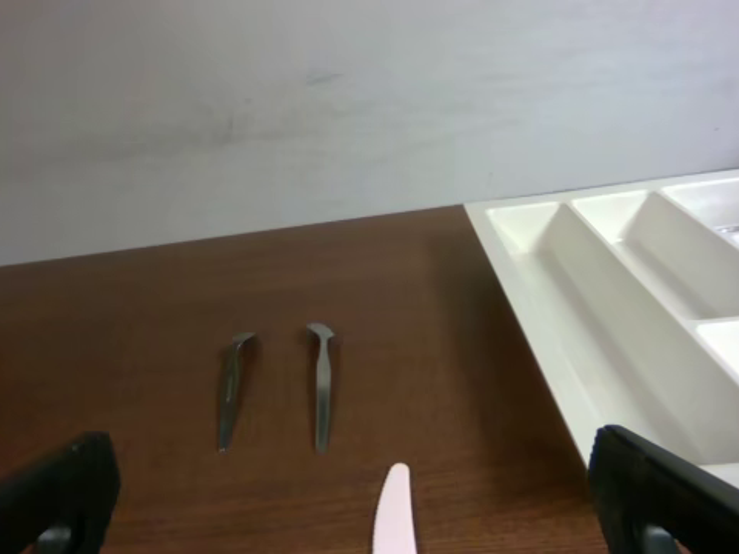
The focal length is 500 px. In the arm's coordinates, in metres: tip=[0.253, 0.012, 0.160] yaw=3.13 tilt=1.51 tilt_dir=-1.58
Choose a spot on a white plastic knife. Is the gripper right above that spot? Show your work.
White plastic knife: at (388, 520)
Spot straight below the gripper: below the image
Offset right in the image: about -0.005 m
Offset up in the image: about 0.102 m
Image right, in the arm's axes = (cos(yaw), sin(yaw)) = (cos(3.13), sin(3.13)) = (-1.000, 0.012)
Image up, in the arm's axes = (-sin(yaw), cos(yaw)) = (-0.012, -1.000)
Move = offset right * image right + offset up * image up = -0.005 * (-1.000, 0.012) + 0.102 * (-0.012, -1.000) = (0.004, -0.102) m
Target = tip + move = (0.253, 0.012) + (0.004, -0.102) = (0.257, -0.090) m
Length of the move = sqrt(0.004^2 + (-0.102)^2) = 0.102 m
Lined up (within 0.02 m)? 0.102 >= 0.02, so no
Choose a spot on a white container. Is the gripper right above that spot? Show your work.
White container: at (610, 290)
Spot straight below the gripper: below the image
Offset right in the image: about 0.175 m
Offset up in the image: about 0.258 m
Image right, in the arm's axes = (cos(yaw), sin(yaw)) = (cos(3.13), sin(3.13)) = (-1.000, 0.012)
Image up, in the arm's axes = (-sin(yaw), cos(yaw)) = (-0.012, -1.000)
Move = offset right * image right + offset up * image up = 0.175 * (-1.000, 0.012) + 0.258 * (-0.012, -1.000) = (-0.178, -0.256) m
Target = tip + move = (0.253, 0.012) + (-0.178, -0.256) = (0.075, -0.244) m
Length of the move = sqrt((-0.178)^2 + (-0.256)^2) = 0.312 m
Lined up (within 0.02 m)? 0.312 >= 0.02, so no
